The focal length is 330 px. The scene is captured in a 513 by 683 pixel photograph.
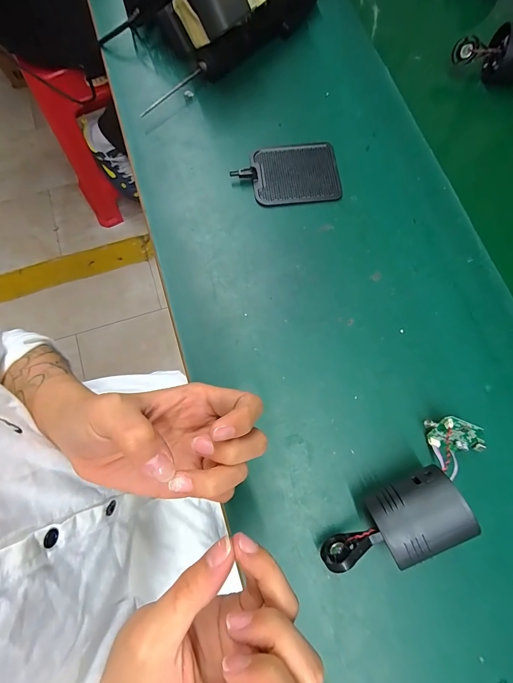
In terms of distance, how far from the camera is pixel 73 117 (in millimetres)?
906

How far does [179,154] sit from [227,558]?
1.337 feet

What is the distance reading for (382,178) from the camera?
0.387 metres

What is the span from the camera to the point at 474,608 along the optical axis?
0.910 ft

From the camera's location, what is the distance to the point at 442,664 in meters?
0.266

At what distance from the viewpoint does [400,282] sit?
34.9cm

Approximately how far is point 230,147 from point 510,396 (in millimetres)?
406

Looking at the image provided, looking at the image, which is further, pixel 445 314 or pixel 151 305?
pixel 151 305

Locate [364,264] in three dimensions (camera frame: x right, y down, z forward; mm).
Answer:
(117, -83, 356)

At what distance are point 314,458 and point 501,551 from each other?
178 millimetres

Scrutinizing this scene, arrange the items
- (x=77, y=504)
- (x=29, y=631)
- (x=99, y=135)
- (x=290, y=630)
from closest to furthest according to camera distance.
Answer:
(x=290, y=630) < (x=29, y=631) < (x=77, y=504) < (x=99, y=135)

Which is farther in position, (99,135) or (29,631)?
(99,135)

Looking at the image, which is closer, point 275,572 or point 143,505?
point 275,572

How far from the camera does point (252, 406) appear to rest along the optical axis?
0.184 metres

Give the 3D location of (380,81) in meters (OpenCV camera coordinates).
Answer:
(0.155, -0.324, 0.408)

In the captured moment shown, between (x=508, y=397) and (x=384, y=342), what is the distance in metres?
0.128

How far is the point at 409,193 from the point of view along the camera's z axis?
14.99 inches

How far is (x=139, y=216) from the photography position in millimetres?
1232

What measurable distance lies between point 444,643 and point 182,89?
2.048 feet

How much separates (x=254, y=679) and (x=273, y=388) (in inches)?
8.15

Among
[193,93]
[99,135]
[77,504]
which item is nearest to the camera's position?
[77,504]

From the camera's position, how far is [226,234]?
0.360 metres

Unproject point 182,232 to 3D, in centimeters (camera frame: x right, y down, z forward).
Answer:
(-8.1, -11.9, 35.8)
